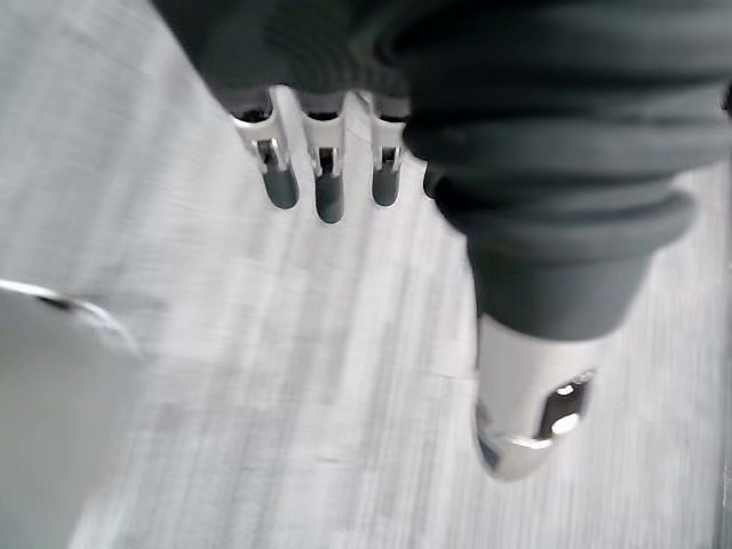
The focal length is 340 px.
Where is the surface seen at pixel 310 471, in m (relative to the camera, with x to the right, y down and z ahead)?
(-0.121, 0.359, 0.656)

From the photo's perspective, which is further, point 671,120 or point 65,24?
point 65,24

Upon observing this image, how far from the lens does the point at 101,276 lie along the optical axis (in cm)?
47.4

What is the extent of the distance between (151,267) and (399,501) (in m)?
0.702

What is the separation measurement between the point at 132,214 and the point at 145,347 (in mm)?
192

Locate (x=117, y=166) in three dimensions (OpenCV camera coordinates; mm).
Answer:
(-362, -163, 492)

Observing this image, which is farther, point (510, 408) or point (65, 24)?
point (65, 24)

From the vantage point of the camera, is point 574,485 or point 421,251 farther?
point 574,485

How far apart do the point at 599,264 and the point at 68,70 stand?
66.7cm

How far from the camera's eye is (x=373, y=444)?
74.9 cm

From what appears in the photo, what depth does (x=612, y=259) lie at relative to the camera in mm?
60

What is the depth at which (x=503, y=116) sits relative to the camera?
0.174ft

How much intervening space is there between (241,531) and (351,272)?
49.3 cm

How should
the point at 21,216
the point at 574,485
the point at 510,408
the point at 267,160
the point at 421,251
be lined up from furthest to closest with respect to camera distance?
the point at 574,485, the point at 421,251, the point at 21,216, the point at 267,160, the point at 510,408

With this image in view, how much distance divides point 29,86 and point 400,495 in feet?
3.142

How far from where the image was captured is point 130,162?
19.74 inches

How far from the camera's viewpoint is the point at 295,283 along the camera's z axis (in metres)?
0.651

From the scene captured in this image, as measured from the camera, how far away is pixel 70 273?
45.5cm

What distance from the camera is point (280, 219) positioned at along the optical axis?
0.638 metres

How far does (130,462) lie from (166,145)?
1.518 ft

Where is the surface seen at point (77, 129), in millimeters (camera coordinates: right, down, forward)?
(-399, -205, 467)

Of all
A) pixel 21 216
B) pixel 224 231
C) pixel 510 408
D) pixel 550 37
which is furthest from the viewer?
pixel 224 231

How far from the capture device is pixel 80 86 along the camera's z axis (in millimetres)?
471
